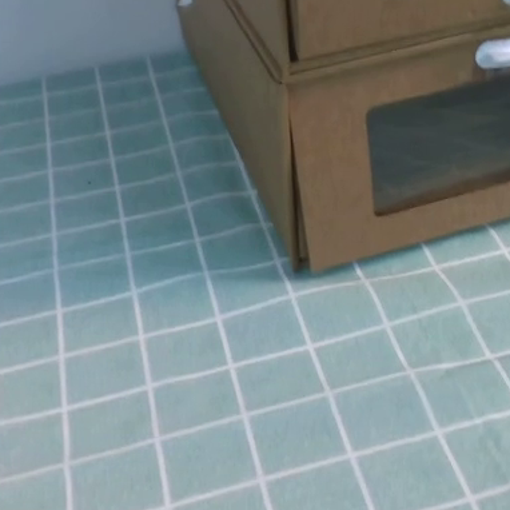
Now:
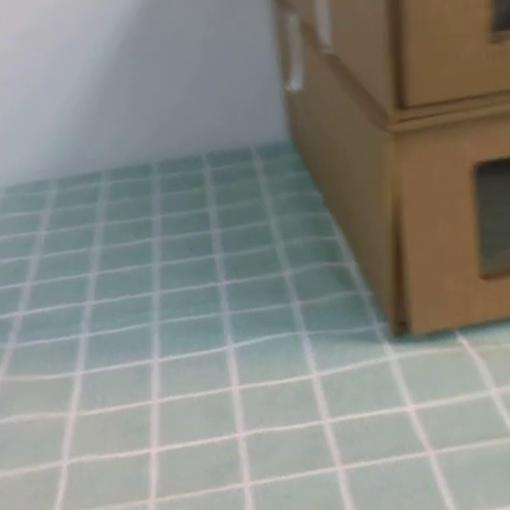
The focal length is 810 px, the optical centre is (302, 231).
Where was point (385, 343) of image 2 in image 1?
[285, 280]
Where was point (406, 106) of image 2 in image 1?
[299, 58]
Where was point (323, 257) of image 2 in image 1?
[224, 185]
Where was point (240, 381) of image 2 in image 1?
[147, 328]
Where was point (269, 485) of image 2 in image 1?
[179, 438]
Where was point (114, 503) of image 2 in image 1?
[28, 468]
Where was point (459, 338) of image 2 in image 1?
[356, 270]
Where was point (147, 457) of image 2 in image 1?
[58, 417]
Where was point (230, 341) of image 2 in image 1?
[134, 285]
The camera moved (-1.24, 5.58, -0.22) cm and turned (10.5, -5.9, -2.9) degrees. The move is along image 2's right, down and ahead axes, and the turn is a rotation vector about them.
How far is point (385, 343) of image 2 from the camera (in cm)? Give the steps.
Same point in image 1: (285, 280)
Lens distortion: small
Corrected for the turn = (285, 280) rotated by (-10.5, 5.9, 2.9) degrees = (363, 434)
Disparity in y = 434 - 343 = 91 px
Pixels from centre = 434 - 231 = 203 px
Depth = (focal length · move down - pixels from centre · move ahead) / disparity = (810 · 5.58 - 203 · (-0.22)) / 91 = (4519.8 - (-44.66)) / 91 = 4564.46 / 91 = 50.2 cm
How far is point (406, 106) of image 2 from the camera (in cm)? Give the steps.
Same point in image 1: (299, 58)
Lens distortion: small
Corrected for the turn = (299, 58) rotated by (-10.5, 5.9, 2.9) degrees = (387, 211)
Disparity in y = 211 - 106 = 105 px
Pixels from centre = 211 - 231 = -20 px
Depth = (focal length · move down - pixels from centre · move ahead) / disparity = (810 · 5.58 - (-20) · (-0.22)) / 105 = (4519.8 - 4.4) / 105 = 4515.4 / 105 = 43.0 cm
